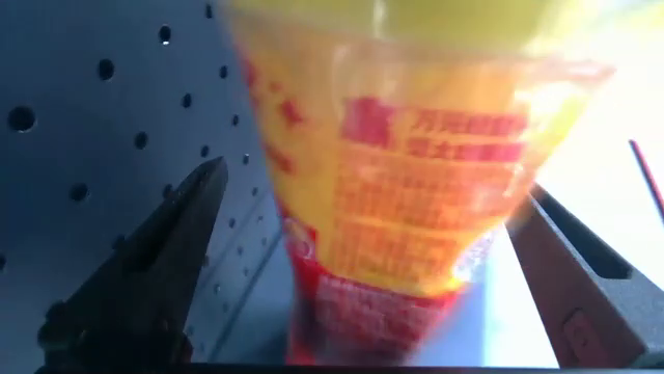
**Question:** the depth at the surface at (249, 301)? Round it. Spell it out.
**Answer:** Twenty-one centimetres.

